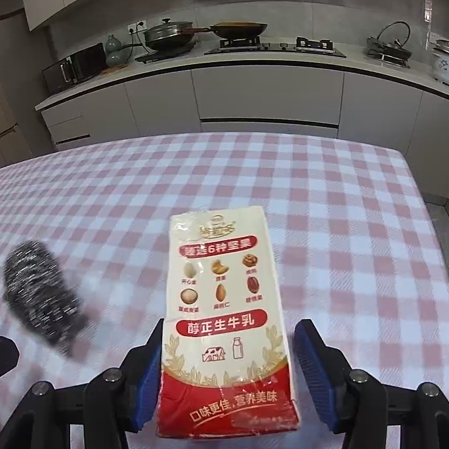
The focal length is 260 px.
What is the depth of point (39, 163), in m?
0.31
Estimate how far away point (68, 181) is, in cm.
24.9
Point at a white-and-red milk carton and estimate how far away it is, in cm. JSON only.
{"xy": [227, 304], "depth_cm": 9.8}
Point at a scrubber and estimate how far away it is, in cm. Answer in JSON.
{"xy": [38, 296], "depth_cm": 11.3}
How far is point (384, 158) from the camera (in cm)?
21.3
